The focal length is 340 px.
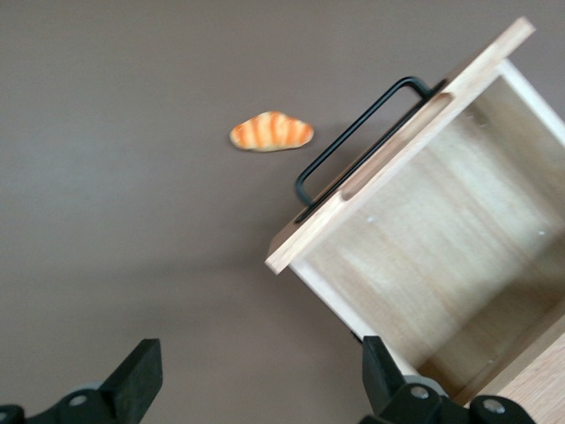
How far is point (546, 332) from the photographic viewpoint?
34.2cm

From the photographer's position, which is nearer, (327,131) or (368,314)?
(368,314)

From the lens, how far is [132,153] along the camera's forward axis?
0.58 meters

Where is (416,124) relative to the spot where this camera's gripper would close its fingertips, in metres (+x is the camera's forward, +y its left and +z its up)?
(0.132, -0.126, 0.132)

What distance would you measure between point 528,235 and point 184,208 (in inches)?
19.58

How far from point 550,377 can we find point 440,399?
0.31 m

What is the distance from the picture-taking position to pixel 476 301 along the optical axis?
40.9 cm

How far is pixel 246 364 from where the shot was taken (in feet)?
2.01

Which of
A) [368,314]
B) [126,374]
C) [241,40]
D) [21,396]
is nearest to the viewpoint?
[126,374]

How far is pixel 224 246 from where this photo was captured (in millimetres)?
593

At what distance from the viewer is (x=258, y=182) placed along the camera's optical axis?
58.5cm

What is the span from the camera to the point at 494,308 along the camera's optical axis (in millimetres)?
409

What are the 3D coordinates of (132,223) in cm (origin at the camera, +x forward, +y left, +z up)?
(58.8, 26.2, -1.2)

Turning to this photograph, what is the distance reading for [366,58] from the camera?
1.876ft

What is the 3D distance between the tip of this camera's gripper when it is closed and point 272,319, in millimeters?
460

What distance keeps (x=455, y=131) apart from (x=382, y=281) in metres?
0.19

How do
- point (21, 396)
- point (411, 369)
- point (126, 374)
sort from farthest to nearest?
point (21, 396) → point (411, 369) → point (126, 374)

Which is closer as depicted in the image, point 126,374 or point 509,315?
point 126,374

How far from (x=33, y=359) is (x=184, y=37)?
24.40 inches

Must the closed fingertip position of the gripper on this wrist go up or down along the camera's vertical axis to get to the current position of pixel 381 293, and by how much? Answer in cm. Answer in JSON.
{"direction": "down", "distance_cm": 3.8}

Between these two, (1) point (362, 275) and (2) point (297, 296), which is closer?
(1) point (362, 275)

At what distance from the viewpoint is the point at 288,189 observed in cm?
58.7

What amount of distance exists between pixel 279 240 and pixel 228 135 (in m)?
0.31

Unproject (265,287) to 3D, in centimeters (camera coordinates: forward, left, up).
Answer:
(60.0, 3.5, -12.3)

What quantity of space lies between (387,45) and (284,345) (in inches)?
21.52

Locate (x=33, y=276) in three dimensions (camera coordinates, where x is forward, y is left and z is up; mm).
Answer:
(593, 438, -104)

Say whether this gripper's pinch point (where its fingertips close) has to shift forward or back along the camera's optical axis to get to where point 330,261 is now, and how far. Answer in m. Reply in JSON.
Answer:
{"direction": "forward", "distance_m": 0.236}
